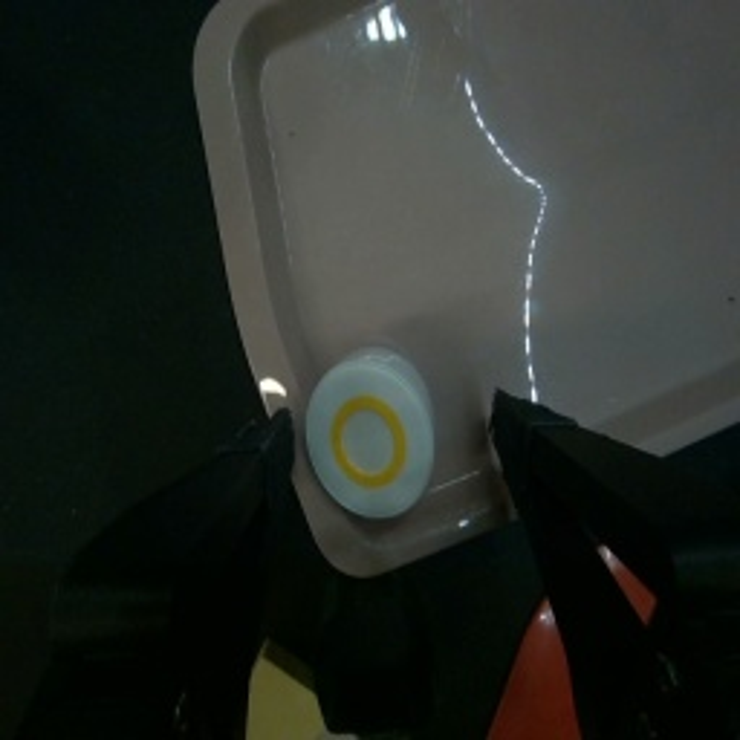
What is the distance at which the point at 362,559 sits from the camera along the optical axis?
0.543ft

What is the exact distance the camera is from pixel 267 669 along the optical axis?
0.563 feet

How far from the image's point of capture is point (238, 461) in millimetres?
107

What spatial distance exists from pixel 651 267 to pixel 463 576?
4.71 inches

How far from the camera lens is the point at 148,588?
2.80 inches

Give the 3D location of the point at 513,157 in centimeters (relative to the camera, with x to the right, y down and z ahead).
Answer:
(5.7, -6.3, 17.8)

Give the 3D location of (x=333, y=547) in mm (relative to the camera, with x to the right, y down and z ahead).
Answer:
(-13, 48, 166)

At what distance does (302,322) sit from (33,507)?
123 mm

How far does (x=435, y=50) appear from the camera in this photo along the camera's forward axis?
0.580ft

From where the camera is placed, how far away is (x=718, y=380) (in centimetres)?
17.9

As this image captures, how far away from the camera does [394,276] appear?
17.8 cm

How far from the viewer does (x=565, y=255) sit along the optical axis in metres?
0.18

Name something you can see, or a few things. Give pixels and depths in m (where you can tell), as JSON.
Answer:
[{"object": "yellow ring", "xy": [371, 435]}, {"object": "pink tray", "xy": [435, 200], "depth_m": 0.178}]

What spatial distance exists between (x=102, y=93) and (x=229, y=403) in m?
0.10

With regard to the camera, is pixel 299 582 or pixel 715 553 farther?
pixel 299 582

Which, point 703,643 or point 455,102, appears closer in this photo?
point 703,643

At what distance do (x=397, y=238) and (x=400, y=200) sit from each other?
0.01 metres
